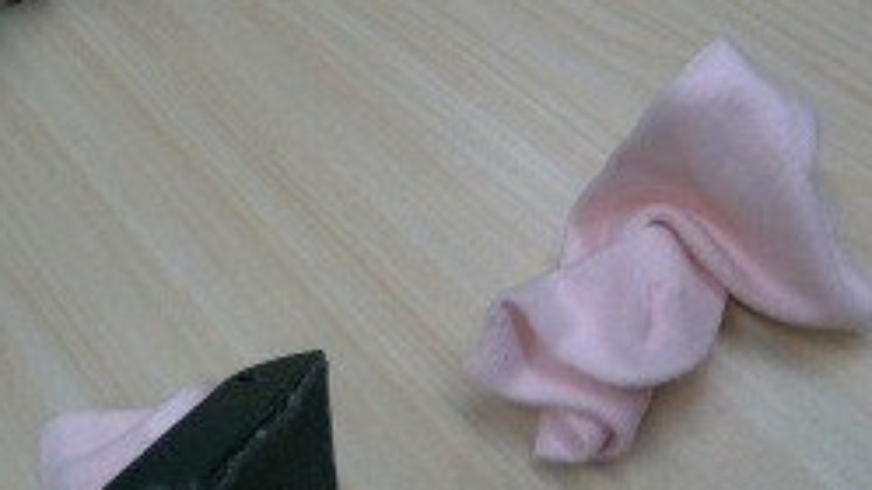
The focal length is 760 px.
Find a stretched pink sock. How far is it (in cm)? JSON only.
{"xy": [698, 225], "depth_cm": 18.5}
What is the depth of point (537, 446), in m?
0.181
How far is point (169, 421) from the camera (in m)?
0.191
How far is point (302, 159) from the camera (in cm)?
23.1
